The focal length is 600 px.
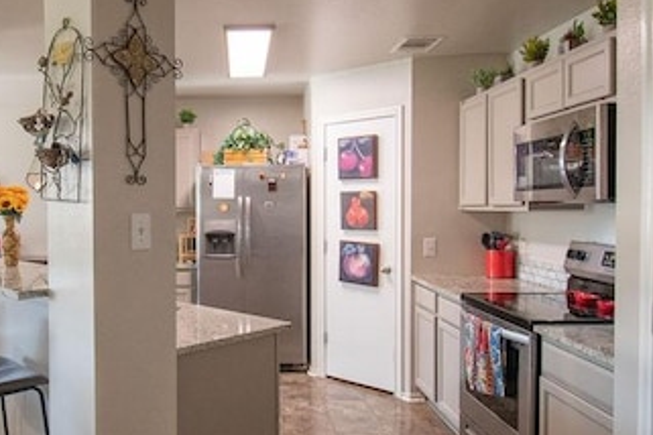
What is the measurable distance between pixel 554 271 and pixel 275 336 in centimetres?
201

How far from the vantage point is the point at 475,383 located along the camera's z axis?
3.12 m

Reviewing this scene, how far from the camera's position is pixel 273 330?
2405 mm

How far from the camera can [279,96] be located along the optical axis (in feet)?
18.6

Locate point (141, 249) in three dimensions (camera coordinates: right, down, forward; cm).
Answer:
(-60, 10, 183)

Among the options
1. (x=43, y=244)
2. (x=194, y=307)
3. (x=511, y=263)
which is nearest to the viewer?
(x=194, y=307)

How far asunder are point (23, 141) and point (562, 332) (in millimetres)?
4926

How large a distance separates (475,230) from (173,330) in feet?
9.55

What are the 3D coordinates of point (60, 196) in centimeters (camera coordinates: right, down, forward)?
(-87, -7, 182)

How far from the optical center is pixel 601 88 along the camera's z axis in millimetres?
2785

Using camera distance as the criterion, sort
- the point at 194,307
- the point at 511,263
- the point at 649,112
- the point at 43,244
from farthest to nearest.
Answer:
1. the point at 43,244
2. the point at 511,263
3. the point at 194,307
4. the point at 649,112

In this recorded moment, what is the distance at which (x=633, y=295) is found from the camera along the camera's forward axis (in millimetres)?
1906

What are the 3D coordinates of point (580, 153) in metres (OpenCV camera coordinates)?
(1.07, -0.28, 2.87)

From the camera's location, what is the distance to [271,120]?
18.6 feet

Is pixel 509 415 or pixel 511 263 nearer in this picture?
pixel 509 415

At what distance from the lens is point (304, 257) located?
16.1ft

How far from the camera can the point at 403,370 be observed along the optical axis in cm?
436

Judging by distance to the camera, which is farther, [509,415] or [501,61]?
[501,61]

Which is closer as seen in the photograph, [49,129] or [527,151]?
[49,129]

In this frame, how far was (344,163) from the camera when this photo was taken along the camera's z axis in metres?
4.66

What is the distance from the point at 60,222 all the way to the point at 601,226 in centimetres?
268

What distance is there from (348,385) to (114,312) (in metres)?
3.18

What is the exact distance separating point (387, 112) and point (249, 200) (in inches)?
50.4
